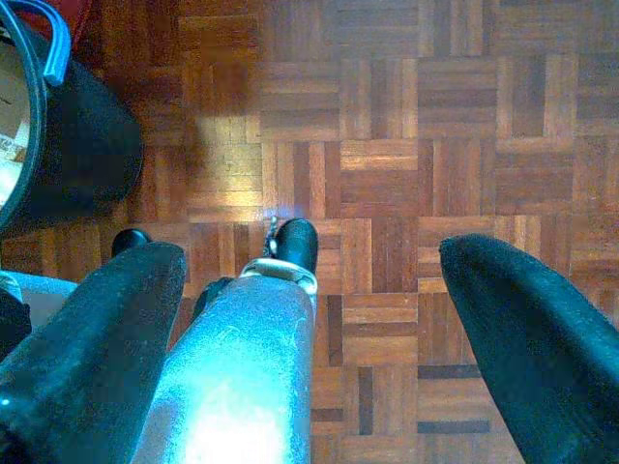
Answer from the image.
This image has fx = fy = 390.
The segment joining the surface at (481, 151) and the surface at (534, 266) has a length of 62.5 cm.
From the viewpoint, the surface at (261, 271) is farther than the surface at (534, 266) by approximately 26.1 cm.
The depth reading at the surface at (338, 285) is 66.2 cm.
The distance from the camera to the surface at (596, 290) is 65.5 cm.
